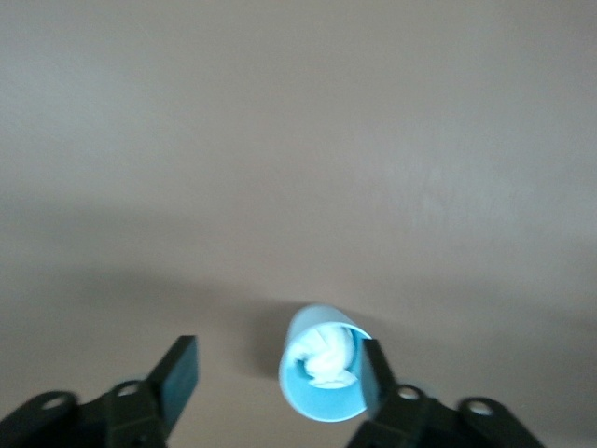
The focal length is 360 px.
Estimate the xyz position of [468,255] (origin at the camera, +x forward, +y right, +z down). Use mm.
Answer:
(327, 152, 25)

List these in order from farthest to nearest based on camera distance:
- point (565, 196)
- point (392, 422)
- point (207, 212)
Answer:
point (565, 196), point (207, 212), point (392, 422)

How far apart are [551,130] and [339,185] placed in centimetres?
19.9

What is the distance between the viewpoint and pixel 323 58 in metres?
0.300

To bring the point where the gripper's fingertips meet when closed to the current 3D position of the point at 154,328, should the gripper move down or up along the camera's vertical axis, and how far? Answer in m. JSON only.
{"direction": "down", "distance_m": 0.025}

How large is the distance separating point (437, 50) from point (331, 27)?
93mm

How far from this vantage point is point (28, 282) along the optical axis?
301mm

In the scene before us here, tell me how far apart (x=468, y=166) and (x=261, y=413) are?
11.41 inches

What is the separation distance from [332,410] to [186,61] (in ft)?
0.975

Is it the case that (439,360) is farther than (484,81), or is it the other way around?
(439,360)

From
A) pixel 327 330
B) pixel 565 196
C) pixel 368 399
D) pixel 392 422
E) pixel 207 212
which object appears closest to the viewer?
pixel 392 422

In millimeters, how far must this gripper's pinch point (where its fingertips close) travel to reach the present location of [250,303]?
156

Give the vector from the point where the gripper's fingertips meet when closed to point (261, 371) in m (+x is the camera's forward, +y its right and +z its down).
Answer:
(0.159, -0.025, 0.066)

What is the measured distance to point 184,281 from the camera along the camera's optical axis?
0.311 metres

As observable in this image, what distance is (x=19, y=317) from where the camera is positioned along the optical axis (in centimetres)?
30.3

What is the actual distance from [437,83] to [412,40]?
4.2cm

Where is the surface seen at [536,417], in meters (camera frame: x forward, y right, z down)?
(0.348, 0.228, 0.184)

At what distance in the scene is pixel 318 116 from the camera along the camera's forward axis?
30.4 centimetres

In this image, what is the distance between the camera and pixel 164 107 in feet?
0.967

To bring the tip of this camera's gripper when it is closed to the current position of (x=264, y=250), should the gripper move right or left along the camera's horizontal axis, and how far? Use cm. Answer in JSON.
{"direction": "left", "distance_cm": 2.2}

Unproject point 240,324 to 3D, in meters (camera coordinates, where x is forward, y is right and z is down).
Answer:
(0.317, -0.054, 0.085)

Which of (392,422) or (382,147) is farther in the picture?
(382,147)

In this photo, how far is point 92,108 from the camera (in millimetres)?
291

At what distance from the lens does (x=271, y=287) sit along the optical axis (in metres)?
0.316

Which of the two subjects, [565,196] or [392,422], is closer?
[392,422]

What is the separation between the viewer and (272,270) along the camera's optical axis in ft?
1.032

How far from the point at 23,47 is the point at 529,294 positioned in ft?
1.573
